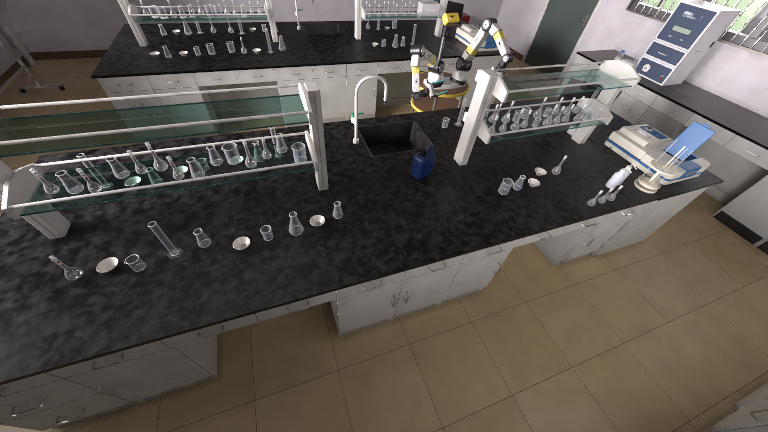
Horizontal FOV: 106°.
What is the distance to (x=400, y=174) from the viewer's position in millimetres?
2093

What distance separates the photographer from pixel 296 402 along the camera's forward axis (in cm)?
181.3

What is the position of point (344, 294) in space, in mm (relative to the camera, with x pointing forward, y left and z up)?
(1593, 217, -430)

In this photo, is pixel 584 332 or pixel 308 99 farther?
pixel 584 332

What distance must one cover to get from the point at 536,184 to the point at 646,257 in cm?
172.7

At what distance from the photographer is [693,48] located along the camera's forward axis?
3.316 metres

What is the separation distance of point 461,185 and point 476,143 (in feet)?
1.935

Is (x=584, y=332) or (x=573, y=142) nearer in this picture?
(x=584, y=332)

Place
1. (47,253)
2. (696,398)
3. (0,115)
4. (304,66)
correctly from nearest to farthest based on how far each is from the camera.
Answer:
(47,253) < (696,398) < (304,66) < (0,115)

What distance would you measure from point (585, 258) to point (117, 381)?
351.4 centimetres

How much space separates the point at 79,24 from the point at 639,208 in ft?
24.598

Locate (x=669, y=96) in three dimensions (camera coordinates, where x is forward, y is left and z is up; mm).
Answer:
(3449, -3390, 1419)

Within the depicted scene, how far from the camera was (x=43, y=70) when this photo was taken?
4.319 meters

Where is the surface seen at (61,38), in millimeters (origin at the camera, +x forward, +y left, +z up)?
(4447, 4937, 2717)

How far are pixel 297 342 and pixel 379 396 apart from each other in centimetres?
66.5

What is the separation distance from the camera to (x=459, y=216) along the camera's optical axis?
1861mm

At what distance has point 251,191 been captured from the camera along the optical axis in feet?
6.109

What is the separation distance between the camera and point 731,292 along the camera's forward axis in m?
2.631

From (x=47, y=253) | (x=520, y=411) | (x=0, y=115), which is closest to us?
(x=47, y=253)

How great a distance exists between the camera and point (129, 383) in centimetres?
148.9

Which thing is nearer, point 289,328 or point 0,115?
point 289,328

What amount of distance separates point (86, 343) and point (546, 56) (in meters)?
7.236

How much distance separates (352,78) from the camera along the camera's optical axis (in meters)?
3.559
